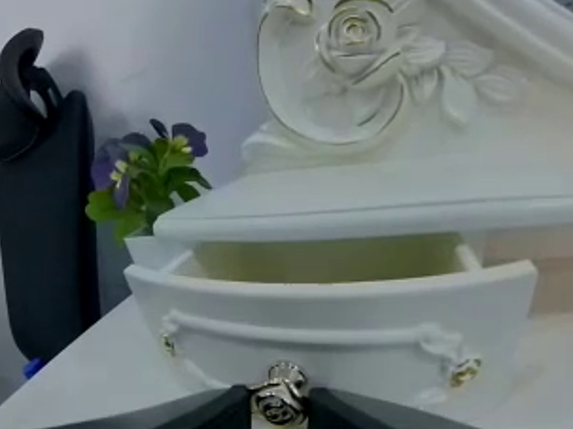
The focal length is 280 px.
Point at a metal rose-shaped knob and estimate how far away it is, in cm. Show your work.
Location: (282, 394)
Edges: (279, 363), (279, 426)
Size in the image = 426 - 363 = 63 px
Physical size: about 2.1 cm
Distance from the camera = focal length * physical size / size in the image = 280 * 2.1 / 63 = 9.3 cm
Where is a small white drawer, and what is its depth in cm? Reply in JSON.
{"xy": [335, 312], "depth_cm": 8.2}
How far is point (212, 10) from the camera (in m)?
0.271
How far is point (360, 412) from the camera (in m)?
0.063
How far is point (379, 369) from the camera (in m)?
0.085
